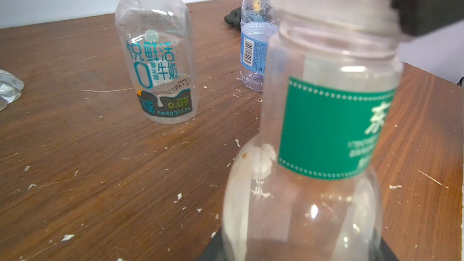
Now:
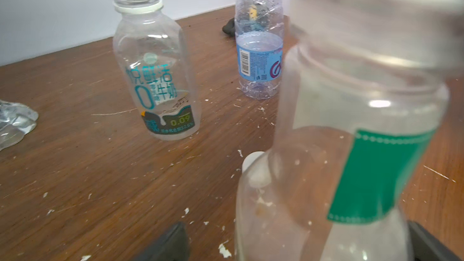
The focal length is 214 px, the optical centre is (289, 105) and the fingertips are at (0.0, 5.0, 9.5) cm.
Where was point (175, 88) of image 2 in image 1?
[176, 69]
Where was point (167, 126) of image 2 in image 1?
[164, 109]
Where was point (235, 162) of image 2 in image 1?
[231, 151]
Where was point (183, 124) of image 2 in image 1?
[181, 108]
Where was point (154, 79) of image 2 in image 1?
[155, 57]
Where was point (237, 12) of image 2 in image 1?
[245, 0]
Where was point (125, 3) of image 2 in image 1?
out of view
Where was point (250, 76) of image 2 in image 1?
[252, 67]
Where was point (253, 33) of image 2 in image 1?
[258, 24]
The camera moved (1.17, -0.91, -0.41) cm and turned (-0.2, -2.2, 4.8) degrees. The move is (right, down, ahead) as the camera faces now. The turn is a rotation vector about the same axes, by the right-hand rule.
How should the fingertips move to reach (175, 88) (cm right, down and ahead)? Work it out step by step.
Match in image 1: (176, 69)
Lens distortion: small, but non-square pixels can throw off triangulation
Depth ~ 23.7 cm
Right of the camera = (x - centre x) * depth / focal length = (175 - 289) * 23.7 / 214 = -12.6 cm
Down from the camera = (y - centre y) * depth / focal length = (88 - 105) * 23.7 / 214 = -1.9 cm
From the fingertips = (right, down, depth) - fingertips = (-12.6, -1.9, 23.7) - (0.0, 5.0, 9.5) = (-12.6, -6.9, 14.2) cm
Between the fingers? no
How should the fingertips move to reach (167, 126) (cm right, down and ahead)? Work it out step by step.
Match in image 1: (164, 109)
Lens distortion: small
Corrected for the turn = (164, 109) rotated by (0.2, 2.2, -4.8) degrees = (176, 118)
Parallax in x = 176 - 167 = 9 px, too small to triangulate
Depth ~ 25.8 cm
Right of the camera ~ -14.8 cm
Down from the camera ~ 2.3 cm
From the fingertips = (right, down, depth) - fingertips = (-14.8, 2.3, 25.8) - (0.0, 5.0, 9.5) = (-14.8, -2.7, 16.3) cm
Between the fingers? no
